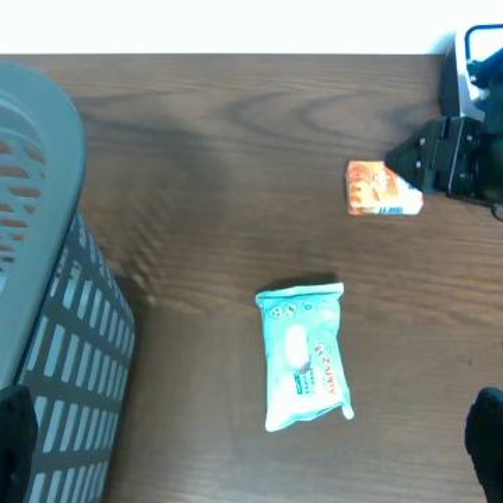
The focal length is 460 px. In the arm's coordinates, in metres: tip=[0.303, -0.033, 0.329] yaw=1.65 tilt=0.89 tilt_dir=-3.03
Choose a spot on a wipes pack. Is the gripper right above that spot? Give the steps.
Wipes pack: pixel (308, 390)
Going straight down, the gripper lands at: (258, 451)
Error right in the picture ≈ 0.043 m
Error up in the picture ≈ 0.048 m
Picture right, in the arm's axes = (cos(yaw), sin(yaw)) = (cos(1.65), sin(1.65)) = (-0.079, 0.997)
Picture up, in the arm's axes = (-sin(yaw), cos(yaw)) = (-0.997, -0.079)
Move = error right × picture right + error up × picture up = 0.043 × (-0.079, 0.997) + 0.048 × (-0.997, -0.079) = (-0.051, 0.039) m
Target = tip + move = (0.303, -0.033) + (-0.051, 0.039) = (0.252, 0.006) m
Length of the move = √((-0.051)² + 0.039²) = 0.064 m
Lined up (within 0.02 m)? 0.064 ≥ 0.02, so no
